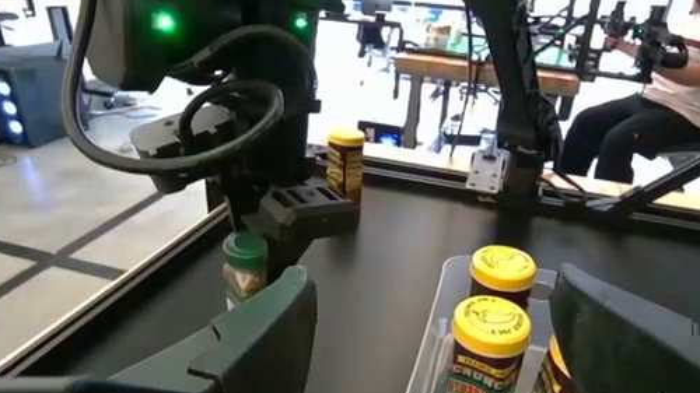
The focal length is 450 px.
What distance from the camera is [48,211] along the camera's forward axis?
2.44 m

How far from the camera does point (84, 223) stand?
2.35 meters

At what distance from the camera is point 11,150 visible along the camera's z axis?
126.93 inches

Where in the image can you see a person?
(662, 74)

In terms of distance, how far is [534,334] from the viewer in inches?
15.87

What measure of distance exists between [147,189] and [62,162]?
76.8cm

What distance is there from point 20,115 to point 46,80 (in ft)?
1.00

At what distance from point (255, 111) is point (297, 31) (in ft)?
0.19

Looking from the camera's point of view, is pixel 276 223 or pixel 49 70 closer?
pixel 276 223

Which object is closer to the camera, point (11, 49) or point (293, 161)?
point (293, 161)

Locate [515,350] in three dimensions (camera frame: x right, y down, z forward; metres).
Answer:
(0.101, 0.094, 0.264)

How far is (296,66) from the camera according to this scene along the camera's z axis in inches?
11.71

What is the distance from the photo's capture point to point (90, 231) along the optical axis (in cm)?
227.4

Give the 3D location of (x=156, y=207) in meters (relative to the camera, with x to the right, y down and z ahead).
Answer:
(-1.030, 0.062, 2.521)

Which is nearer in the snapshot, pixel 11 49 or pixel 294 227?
pixel 294 227

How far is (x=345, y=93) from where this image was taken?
3.88 meters

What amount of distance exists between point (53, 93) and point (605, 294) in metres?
4.00

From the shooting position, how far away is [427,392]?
1.160ft
